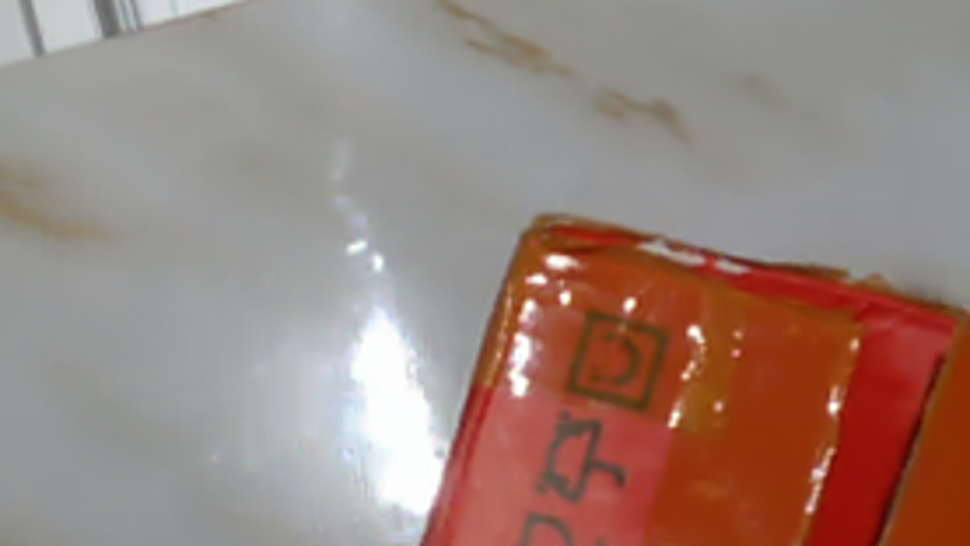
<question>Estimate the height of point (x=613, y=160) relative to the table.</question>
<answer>0.000 m</answer>
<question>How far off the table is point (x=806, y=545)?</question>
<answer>0.138 m</answer>
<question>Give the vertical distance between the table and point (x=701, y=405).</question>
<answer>0.138 m</answer>
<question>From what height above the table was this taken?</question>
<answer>0.407 m</answer>
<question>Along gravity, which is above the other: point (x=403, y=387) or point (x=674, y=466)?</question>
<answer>Point (x=674, y=466)</answer>
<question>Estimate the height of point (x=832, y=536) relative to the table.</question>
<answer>0.137 m</answer>
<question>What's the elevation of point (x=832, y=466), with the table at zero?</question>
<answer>0.138 m</answer>
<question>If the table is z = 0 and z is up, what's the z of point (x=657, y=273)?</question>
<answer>0.141 m</answer>
